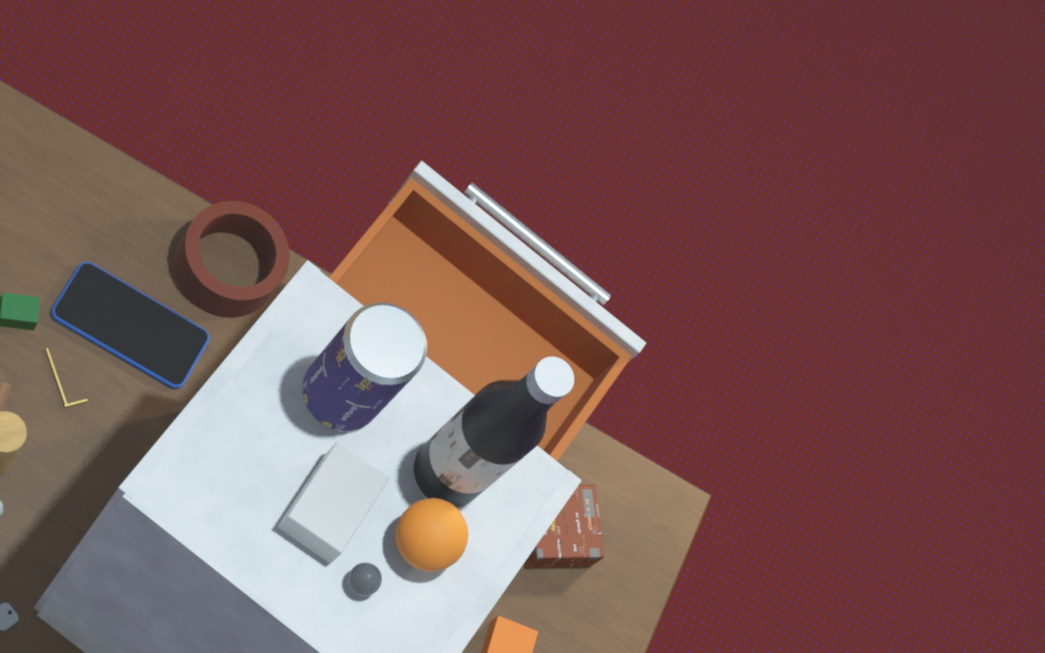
Can you tell how far the ball at <365, 579> is from the camera? In meters, please. Leave out the unit.
1.80
Depth of pixel <255, 129> from the viewer? In meters, please. Leave out the unit.
3.36
Is the phone at <130, 325> at less than 4 m from the camera? (yes/no)
yes
hey which is further back, the can at <364, 366> or the hex key at <60, 385>
hex key
Measure pixel <934, 417> to the can at <364, 366>, straight line. In meters, please. Leave out the unit.
2.01
I need the depth offset of pixel <497, 117> relative to pixel <523, 317>, please. In meters, please. Leave out the unit.
1.47
Can you tell how far pixel <340, 348> is from the camera? In meters, please. Leave out the unit.
1.76
distance from camera to pixel <669, 613>? In meters, please. Leave out the unit.
3.33
